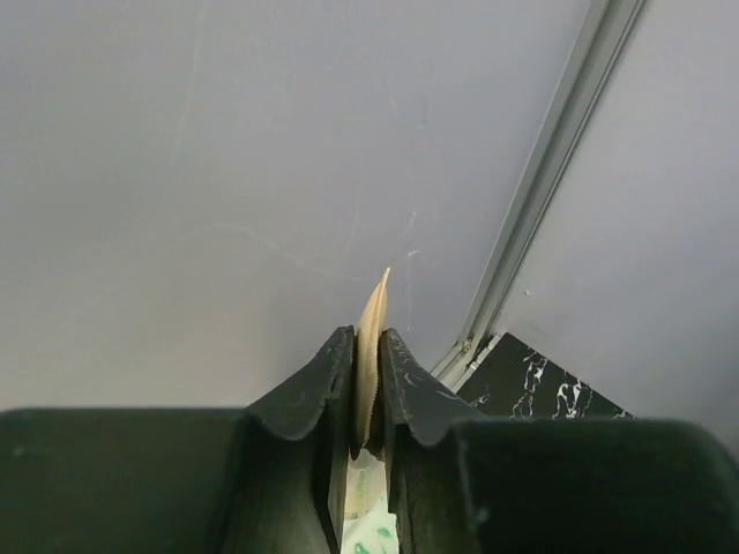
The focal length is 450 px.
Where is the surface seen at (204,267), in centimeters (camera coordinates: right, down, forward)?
(-6.5, -0.5, 17.4)

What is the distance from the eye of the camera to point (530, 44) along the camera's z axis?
0.285 m

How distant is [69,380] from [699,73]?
42.4 centimetres

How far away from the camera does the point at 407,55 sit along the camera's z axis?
0.647ft

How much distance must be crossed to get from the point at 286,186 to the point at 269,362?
0.112 meters

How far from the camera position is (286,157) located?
0.579ft

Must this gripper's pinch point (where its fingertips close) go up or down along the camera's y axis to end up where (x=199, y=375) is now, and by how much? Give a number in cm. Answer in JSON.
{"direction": "down", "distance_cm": 2.5}

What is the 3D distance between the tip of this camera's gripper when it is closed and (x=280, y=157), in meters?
0.078

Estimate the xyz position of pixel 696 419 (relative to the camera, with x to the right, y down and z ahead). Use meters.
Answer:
(0.362, 0.154, 0.495)

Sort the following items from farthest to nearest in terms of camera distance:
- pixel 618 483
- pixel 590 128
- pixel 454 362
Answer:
pixel 454 362, pixel 590 128, pixel 618 483

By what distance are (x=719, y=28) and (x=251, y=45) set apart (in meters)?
0.335

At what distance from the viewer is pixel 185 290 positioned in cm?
17.3

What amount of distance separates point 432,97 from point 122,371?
0.191 meters

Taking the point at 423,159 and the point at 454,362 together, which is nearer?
the point at 423,159

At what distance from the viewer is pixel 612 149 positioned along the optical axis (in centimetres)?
39.1

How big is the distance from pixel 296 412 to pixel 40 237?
94mm

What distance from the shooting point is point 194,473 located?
0.031m

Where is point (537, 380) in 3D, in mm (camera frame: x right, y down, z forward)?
(213, 127, 575)

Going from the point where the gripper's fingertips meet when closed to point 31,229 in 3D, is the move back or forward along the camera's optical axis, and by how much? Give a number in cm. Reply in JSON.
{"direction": "back", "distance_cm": 3.1}

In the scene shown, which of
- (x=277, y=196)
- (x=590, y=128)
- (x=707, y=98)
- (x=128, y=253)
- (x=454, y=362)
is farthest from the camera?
(x=454, y=362)

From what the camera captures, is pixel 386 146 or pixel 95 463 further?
pixel 386 146

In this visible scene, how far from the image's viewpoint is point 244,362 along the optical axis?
0.770 ft

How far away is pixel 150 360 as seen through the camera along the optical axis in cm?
18.0

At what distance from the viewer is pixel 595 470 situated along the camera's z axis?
0.031 m

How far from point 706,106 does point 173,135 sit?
377mm

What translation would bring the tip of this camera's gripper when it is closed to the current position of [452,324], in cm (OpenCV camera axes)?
(10.1, 3.4, 40.4)

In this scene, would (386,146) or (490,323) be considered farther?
(490,323)
